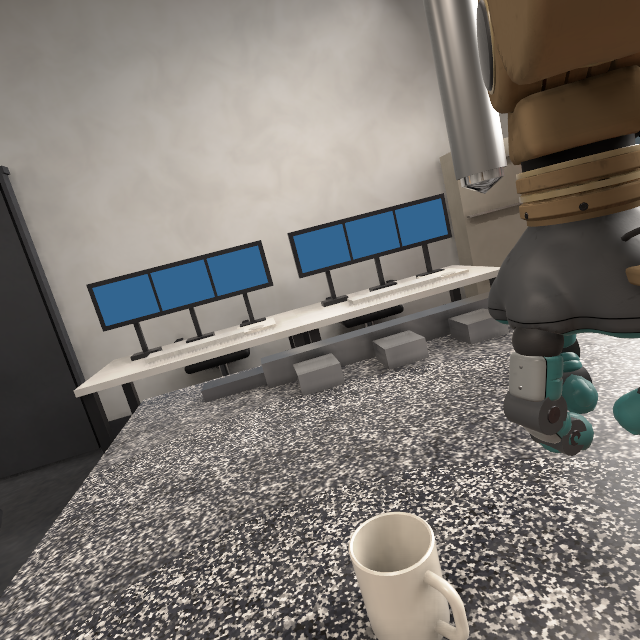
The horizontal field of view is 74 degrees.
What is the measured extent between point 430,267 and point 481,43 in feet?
9.44

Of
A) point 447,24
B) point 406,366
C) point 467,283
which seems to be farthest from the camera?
point 467,283

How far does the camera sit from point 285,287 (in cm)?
359.6

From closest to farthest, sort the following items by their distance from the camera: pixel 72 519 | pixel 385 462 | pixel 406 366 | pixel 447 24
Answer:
pixel 385 462 → pixel 72 519 → pixel 447 24 → pixel 406 366

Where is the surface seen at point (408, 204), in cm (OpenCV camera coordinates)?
(60.5, -79.0, 289.2)

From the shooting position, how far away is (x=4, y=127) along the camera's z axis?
3085mm

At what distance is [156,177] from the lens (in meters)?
3.30

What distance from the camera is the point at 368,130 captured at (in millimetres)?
3519

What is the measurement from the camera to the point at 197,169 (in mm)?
3344

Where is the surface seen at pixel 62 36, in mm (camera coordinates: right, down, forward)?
(-1865, -2053, 3062)

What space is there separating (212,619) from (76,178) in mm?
3516

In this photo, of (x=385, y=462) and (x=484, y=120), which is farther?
(x=484, y=120)

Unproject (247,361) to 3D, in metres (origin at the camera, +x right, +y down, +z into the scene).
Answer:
(-0.623, 0.357, 3.635)

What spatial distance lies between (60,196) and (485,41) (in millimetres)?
3723

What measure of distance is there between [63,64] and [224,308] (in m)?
2.12

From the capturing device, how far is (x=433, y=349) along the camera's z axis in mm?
1251

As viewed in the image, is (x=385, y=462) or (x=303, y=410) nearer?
(x=385, y=462)

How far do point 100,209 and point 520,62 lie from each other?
367.8 cm

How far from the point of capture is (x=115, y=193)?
10.734 feet

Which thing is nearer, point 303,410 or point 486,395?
point 486,395

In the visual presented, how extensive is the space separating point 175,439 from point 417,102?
3476 mm

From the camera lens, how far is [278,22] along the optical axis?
10.778 ft

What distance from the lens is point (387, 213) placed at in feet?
9.42
